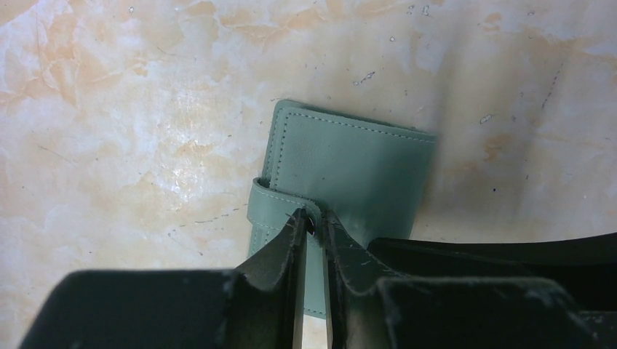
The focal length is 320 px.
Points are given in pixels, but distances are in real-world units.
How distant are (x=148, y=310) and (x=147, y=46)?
0.541ft

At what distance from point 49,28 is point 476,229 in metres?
0.246

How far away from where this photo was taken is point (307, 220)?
14.4cm

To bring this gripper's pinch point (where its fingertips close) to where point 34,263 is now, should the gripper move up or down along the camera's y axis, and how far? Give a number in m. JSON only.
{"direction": "down", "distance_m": 0.036}

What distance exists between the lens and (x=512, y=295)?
0.031 metres

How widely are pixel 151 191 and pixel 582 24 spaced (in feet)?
0.751

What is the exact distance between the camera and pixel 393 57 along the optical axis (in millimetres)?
150

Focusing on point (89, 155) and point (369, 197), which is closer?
point (369, 197)

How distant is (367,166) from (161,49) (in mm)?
119

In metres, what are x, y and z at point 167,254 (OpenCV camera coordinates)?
(-0.086, 0.047, 0.184)

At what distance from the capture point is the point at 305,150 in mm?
147

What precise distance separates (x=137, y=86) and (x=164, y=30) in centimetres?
3.2

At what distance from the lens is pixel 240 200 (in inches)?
6.80

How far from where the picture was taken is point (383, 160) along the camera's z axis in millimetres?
147

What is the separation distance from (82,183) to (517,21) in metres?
0.241

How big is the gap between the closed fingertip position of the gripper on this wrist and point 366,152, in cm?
3.8

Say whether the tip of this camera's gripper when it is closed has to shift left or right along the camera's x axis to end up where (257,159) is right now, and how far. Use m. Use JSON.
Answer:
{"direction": "left", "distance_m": 0.029}

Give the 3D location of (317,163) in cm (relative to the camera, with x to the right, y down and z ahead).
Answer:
(0.2, -0.5, 14.7)

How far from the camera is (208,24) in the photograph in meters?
0.154

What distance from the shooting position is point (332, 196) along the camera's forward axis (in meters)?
0.149

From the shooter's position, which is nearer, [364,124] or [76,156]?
[364,124]

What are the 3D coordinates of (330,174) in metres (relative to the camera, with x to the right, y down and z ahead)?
(0.008, 0.000, 0.148)

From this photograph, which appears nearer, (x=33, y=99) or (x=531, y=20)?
(x=531, y=20)

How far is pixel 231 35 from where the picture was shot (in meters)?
0.154

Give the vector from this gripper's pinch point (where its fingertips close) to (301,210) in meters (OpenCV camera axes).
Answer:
(-0.005, -0.003, -0.006)
